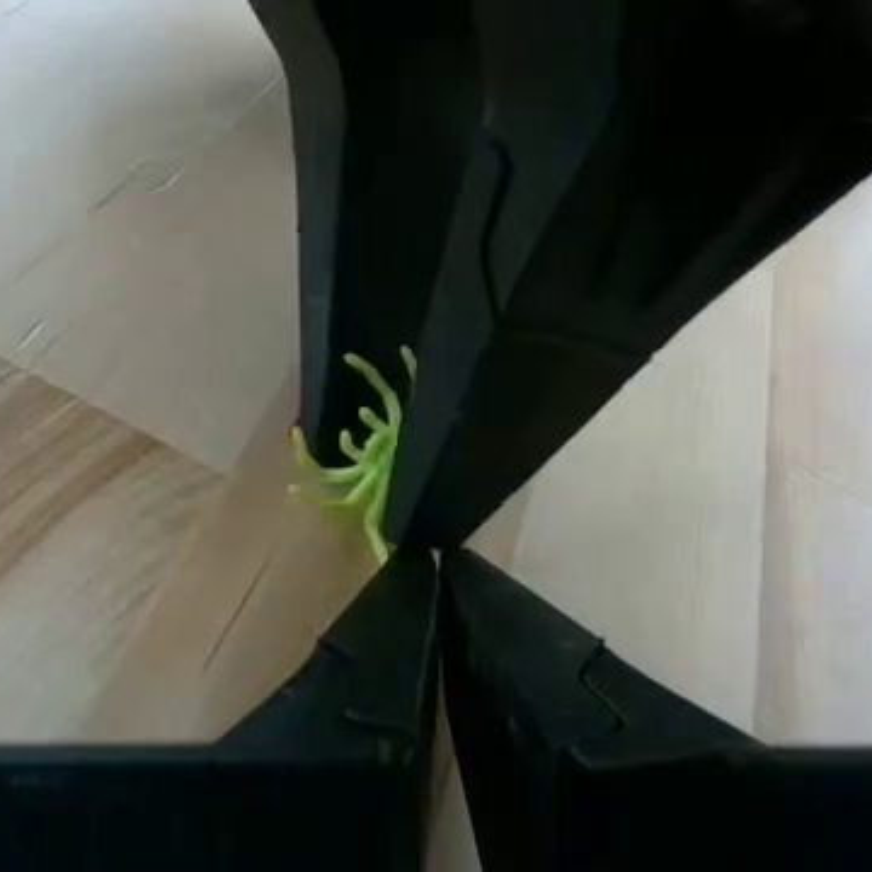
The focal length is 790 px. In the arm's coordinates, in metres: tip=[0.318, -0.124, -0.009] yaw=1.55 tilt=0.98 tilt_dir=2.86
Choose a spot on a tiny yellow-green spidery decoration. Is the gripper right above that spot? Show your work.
Tiny yellow-green spidery decoration: pixel (350, 485)
Spot straight below the gripper: (437, 580)
Offset right in the picture ≈ -0.012 m
Offset up in the picture ≈ 0.013 m
Picture right, in the arm's axes = (cos(yaw), sin(yaw)) = (cos(1.55), sin(1.55)) = (0.021, 1.000)
Picture up, in the arm's axes = (-sin(yaw), cos(yaw)) = (-1.000, 0.021)
Move = offset right × picture right + offset up × picture up = -0.012 × (0.021, 1.000) + 0.013 × (-1.000, 0.021) = (-0.013, -0.012) m
New position = tip + move = (0.318, -0.124) + (-0.013, -0.012) = (0.305, -0.136) m
Length of the move = √((-0.013)² + (-0.012)²) = 0.018 m
Lined up (within 0.02 m)? 0.018 < 0.02, so yes
